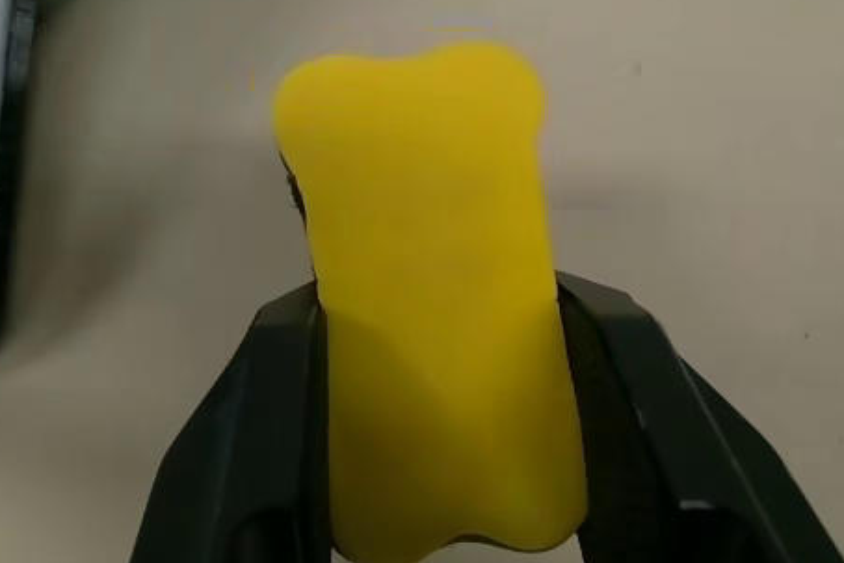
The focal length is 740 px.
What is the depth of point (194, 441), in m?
0.067
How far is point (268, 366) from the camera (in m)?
0.075
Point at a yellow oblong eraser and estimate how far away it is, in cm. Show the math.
Pixel: (413, 155)
Edges: (403, 59), (456, 540)
Apparent size = √((456 - 403)² + (540 - 59)²) = 484 px
True size ≈ 5.9 cm
Depth = focal length · true size / apparent size = 740 · 5.9 / 484 = 9.0 cm
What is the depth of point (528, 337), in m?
0.085
